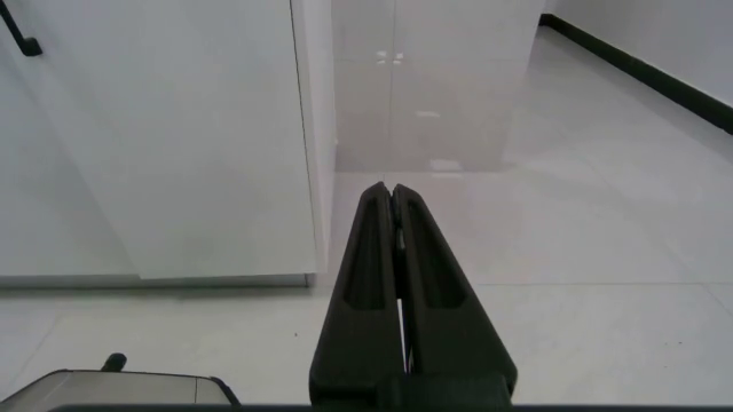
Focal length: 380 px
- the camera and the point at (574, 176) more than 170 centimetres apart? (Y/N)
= N
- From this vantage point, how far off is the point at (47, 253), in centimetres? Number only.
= 78
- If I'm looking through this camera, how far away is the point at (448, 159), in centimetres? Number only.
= 132
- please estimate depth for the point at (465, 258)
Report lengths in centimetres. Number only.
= 98
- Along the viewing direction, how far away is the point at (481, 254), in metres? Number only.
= 1.00
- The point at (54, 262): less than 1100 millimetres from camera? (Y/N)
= Y
